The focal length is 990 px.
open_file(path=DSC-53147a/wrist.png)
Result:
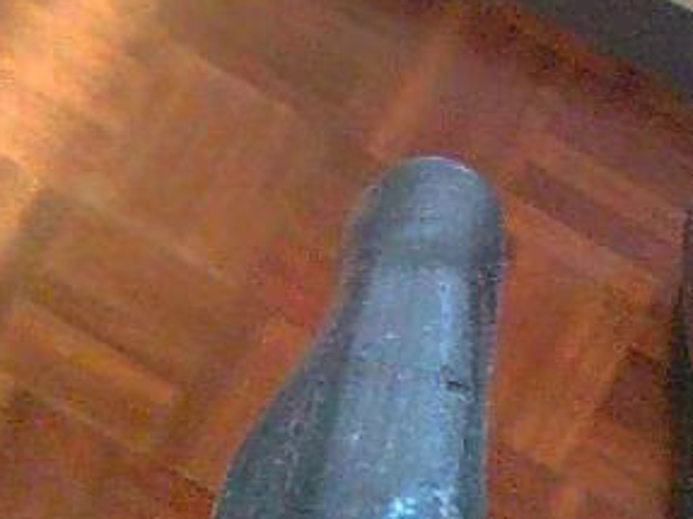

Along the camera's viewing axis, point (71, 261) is 0.723 metres out.
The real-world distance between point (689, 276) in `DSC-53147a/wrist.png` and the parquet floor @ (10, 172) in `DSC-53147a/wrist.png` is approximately 0.679 metres.
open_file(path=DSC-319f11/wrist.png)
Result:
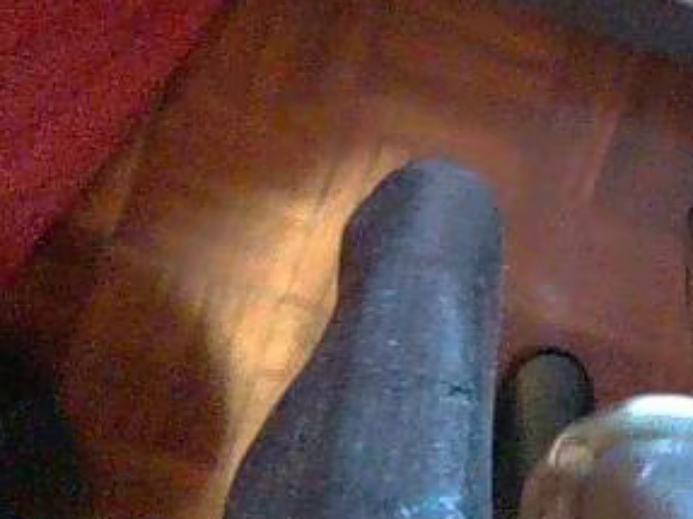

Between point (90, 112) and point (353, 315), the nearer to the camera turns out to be point (353, 315).
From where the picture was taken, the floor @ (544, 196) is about 0.657 metres away.
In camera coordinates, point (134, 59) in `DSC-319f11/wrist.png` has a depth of 0.584 metres.
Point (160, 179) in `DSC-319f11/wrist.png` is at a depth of 0.703 metres.
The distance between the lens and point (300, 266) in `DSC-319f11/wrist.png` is 0.689 metres.
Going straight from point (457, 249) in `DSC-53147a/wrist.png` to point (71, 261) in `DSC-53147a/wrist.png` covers 0.672 metres.
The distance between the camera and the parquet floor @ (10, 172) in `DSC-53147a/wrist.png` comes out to 0.722 metres.
